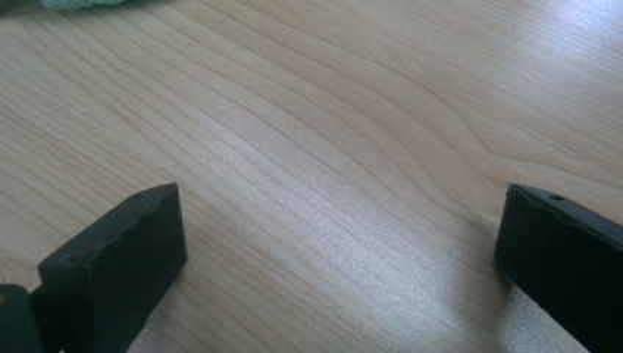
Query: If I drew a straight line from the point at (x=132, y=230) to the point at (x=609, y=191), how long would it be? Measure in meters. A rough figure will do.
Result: 0.14 m
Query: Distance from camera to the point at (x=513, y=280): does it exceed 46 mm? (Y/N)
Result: Y
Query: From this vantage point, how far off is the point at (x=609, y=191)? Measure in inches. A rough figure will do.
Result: 4 in
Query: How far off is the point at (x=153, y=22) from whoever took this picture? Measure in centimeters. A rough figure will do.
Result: 14 cm
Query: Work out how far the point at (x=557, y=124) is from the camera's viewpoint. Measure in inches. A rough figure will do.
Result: 5 in
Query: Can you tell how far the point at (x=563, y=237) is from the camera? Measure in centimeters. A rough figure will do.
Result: 6 cm
